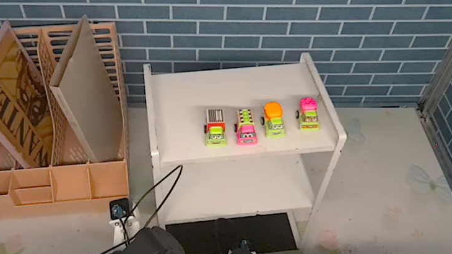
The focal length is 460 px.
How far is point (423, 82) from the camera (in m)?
1.227
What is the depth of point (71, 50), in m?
0.911
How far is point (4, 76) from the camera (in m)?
0.931
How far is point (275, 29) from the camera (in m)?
1.077
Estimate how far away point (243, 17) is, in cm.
105.7
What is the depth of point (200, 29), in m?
1.089
